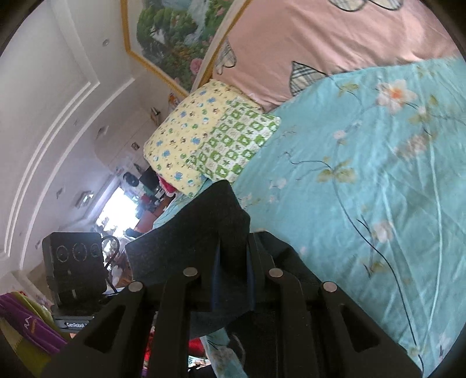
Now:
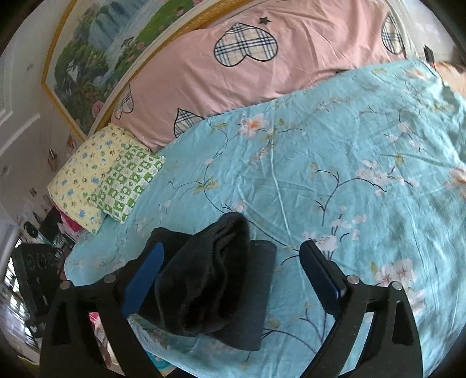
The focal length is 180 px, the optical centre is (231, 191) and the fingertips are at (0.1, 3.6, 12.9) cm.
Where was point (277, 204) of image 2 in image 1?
[435, 258]
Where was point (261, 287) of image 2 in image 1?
out of view
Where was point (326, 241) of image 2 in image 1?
out of view
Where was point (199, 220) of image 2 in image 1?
[321, 228]
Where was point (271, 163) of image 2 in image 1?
[433, 171]
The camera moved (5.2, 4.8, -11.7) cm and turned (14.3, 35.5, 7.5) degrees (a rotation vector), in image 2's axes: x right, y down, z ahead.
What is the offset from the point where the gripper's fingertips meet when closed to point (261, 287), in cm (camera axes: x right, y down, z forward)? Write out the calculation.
Match in image 1: out of view, so can't triangulate
Depth by eye ≈ 15.5 cm
Right of the camera ≈ 2.9 cm
Down from the camera ≈ 9.3 cm
From the fingertips = (right, down, depth) − fingertips = (2.9, 9.3, 15.5) − (0.1, 3.6, 12.9) = (2.8, 5.7, 2.6) cm
If I closed now, would that point be between the fingertips? no
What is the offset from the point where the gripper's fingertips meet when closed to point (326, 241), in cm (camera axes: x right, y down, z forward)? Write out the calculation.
Match in image 1: out of view, so can't triangulate
Depth by eye ≈ 17.1 cm
Right of the camera ≈ 10.4 cm
Down from the camera ≈ 5.5 cm
From the fingertips = (right, down, depth) − fingertips = (10.4, 5.5, 17.1) − (0.1, 3.6, 12.9) = (10.3, 1.9, 4.2) cm
If I closed now, would that point be between the fingertips? no
